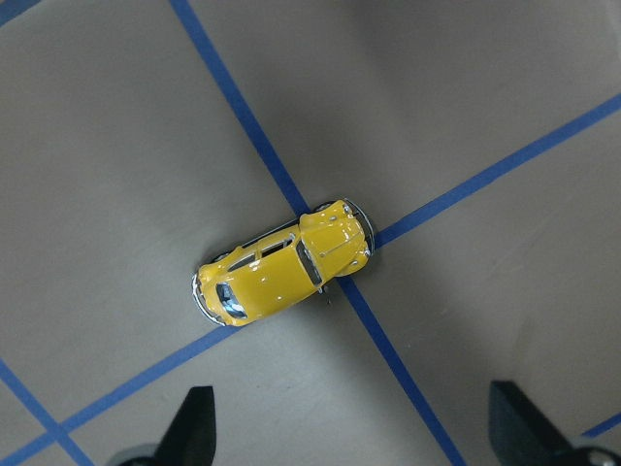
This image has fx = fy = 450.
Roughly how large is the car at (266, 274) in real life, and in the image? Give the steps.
Real size: about 13.3 cm
Edges: (199, 308), (371, 224)
Apparent size = sqrt((371 - 199)^2 + (308 - 224)^2) = 191 px
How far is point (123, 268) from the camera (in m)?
0.306
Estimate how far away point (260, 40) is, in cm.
27.9
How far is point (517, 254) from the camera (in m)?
0.325
